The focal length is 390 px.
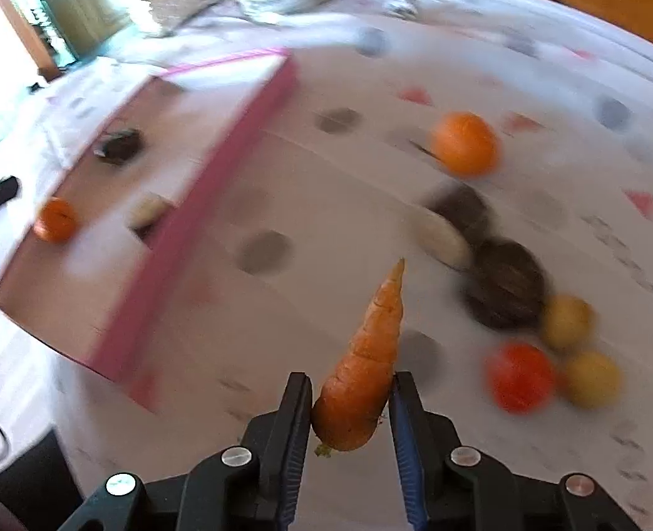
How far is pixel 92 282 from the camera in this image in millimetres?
244

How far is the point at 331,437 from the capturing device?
105mm

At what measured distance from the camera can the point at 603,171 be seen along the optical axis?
0.20m

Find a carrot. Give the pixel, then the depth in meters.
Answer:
(367,360), 0.109 meters

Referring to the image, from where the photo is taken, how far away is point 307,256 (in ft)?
0.70

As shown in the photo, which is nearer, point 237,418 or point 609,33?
point 237,418

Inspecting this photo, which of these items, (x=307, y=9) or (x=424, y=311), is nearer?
(x=424, y=311)

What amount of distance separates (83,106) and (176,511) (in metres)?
0.65

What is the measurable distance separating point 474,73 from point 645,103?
14.8 cm

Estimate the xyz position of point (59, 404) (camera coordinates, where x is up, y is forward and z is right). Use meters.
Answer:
(-0.090, 0.202, -0.181)

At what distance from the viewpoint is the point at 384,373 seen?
4.29 inches

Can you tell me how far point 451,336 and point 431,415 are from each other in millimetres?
87

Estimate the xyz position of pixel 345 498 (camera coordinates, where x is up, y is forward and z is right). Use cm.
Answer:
(-9.8, 14.1, 0.7)

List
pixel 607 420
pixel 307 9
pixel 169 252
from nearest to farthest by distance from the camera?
pixel 607 420, pixel 169 252, pixel 307 9

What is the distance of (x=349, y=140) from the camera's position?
0.848 feet

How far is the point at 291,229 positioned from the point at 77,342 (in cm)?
16.5

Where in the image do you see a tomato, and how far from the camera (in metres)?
(521, 376), 0.137 metres

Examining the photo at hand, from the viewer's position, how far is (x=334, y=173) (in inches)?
9.59

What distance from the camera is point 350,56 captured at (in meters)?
0.33
